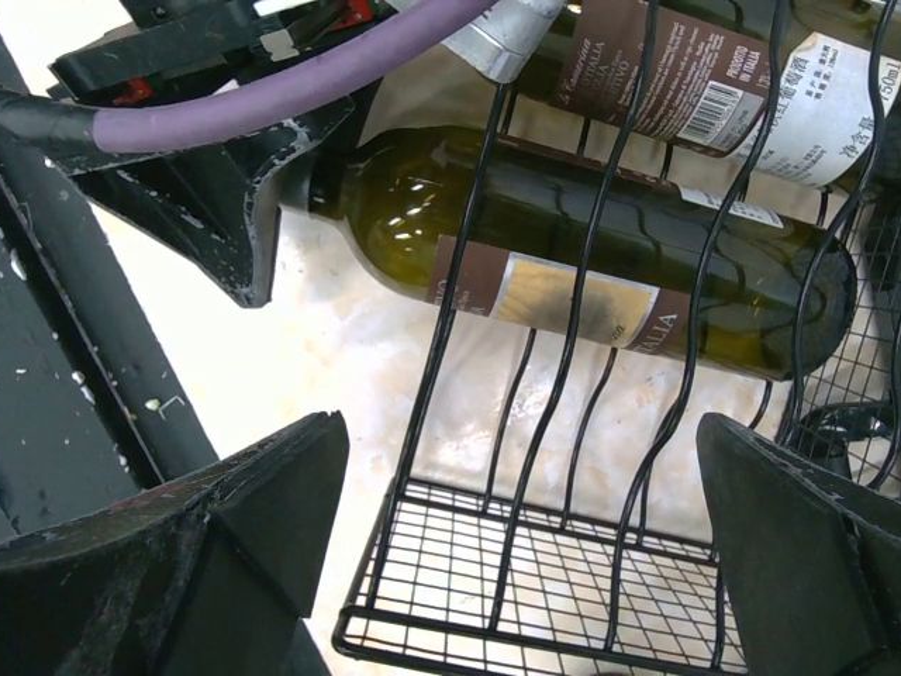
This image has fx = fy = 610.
<question>If this photo is mirrored horizontally, which side of the wine bottle at pixel column 389, row 190 will the brown label at pixel column 708, row 76 be on, right or left?</question>
<answer>Left.</answer>
<question>Sweeping the brown label at pixel column 708, row 76 away from the wine bottle at pixel column 389, row 190 means moving it which way in the image, left or right?</question>
<answer>Right.</answer>
